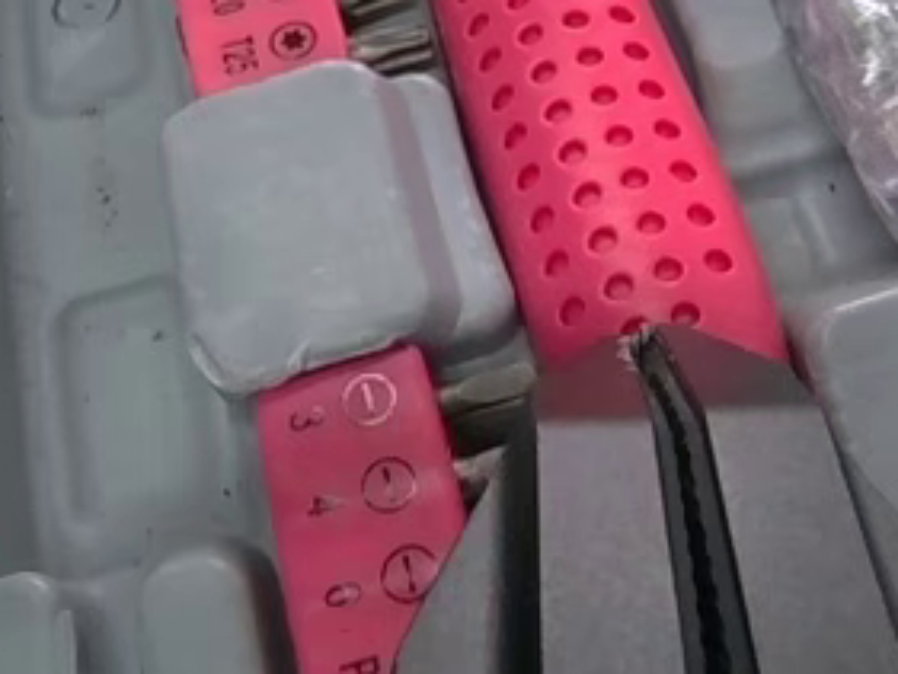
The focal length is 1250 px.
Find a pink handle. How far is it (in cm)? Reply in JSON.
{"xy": [618, 215], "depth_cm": 11.4}
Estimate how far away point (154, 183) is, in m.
0.133
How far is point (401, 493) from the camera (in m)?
0.106
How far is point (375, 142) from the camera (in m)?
0.117
